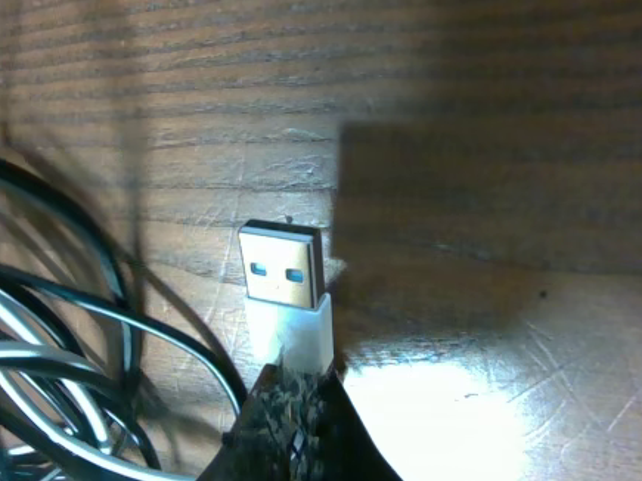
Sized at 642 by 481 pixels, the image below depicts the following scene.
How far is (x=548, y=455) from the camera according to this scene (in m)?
0.101

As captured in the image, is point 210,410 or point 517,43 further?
point 210,410

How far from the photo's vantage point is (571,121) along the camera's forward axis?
81 millimetres

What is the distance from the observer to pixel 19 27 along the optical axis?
4.08 inches

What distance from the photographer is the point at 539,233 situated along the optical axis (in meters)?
0.087

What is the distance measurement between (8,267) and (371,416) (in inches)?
4.00

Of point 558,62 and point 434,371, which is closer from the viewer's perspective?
point 558,62

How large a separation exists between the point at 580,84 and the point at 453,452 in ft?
0.254

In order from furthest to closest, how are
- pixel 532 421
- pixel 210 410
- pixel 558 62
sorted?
pixel 210 410 > pixel 532 421 > pixel 558 62

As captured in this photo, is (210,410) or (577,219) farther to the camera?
(210,410)

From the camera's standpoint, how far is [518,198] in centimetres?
8.7

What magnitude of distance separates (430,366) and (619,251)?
0.041 m

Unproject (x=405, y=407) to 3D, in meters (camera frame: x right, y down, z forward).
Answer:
(0.018, 0.037, 0.107)

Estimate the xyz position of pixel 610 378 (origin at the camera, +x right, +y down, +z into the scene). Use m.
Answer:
(0.053, 0.026, 0.092)

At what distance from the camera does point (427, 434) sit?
0.108 metres

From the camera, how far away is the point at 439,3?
3.16 inches

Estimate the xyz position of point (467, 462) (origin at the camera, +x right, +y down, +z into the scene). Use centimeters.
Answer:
(3.2, 4.9, 10.7)

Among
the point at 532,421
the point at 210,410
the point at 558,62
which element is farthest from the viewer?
the point at 210,410

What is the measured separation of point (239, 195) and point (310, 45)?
3.4cm

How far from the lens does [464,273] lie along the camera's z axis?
0.307ft

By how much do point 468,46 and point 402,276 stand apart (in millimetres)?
43

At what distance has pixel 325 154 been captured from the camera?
0.094 meters
